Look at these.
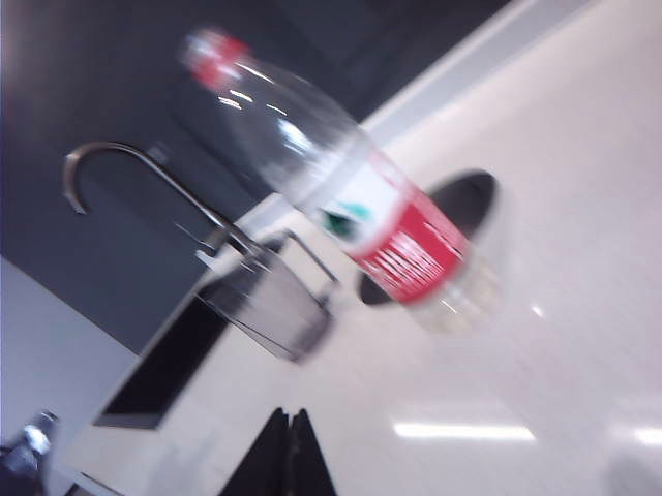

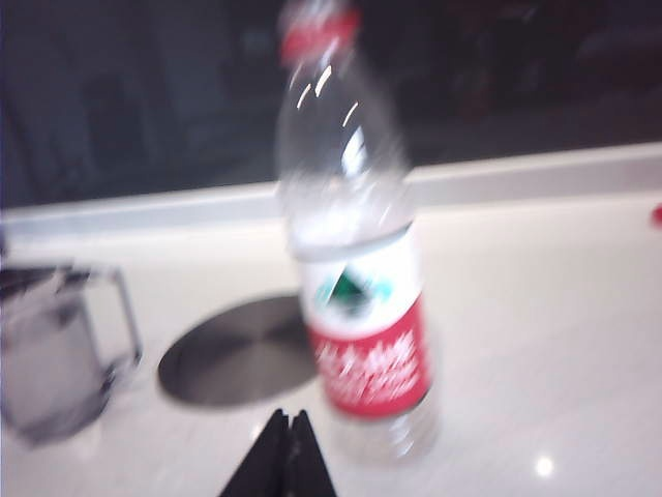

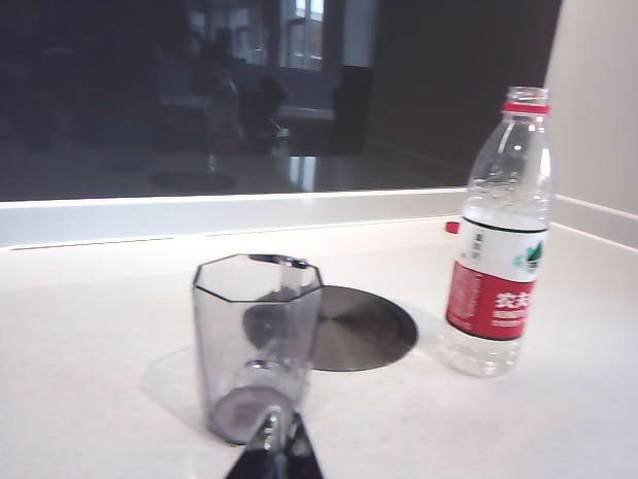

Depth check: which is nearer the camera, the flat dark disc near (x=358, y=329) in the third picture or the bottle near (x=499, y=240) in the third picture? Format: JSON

{"estimate": "bottle"}

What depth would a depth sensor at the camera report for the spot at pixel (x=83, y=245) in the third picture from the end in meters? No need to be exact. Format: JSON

{"estimate_m": 1.37}

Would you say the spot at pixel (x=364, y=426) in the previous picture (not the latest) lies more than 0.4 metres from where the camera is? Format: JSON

{"estimate": false}

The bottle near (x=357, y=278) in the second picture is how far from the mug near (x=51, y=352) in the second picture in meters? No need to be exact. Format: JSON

{"estimate_m": 0.23}

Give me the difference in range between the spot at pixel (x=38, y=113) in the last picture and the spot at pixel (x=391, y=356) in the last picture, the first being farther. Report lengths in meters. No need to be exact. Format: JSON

{"estimate_m": 0.17}

